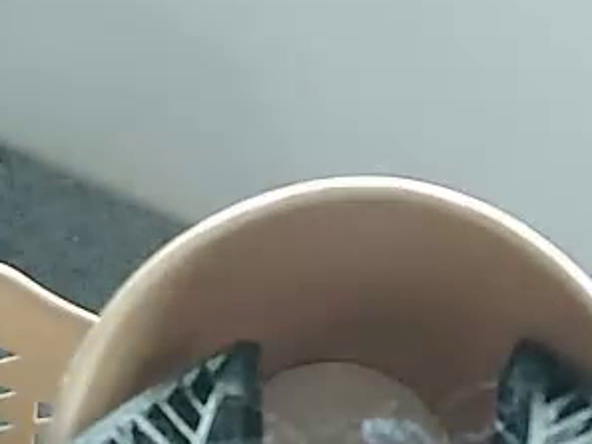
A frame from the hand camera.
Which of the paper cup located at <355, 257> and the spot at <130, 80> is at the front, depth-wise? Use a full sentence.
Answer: For the paper cup located at <355, 257> versus the spot at <130, 80>, closer to the camera is the paper cup located at <355, 257>.
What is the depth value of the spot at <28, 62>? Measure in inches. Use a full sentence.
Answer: Along the camera's viewing axis, the spot at <28, 62> is 17.5 inches out.
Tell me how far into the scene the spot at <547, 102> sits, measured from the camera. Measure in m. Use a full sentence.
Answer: The spot at <547, 102> lies at roughly 0.363 meters from the camera.
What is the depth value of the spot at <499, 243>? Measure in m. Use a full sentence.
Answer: The distance from the camera to the spot at <499, 243> is 0.113 meters.
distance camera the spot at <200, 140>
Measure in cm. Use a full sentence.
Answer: In this image, the depth of the spot at <200, 140> is roughly 43.7 centimeters.
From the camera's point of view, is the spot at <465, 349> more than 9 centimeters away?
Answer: Yep
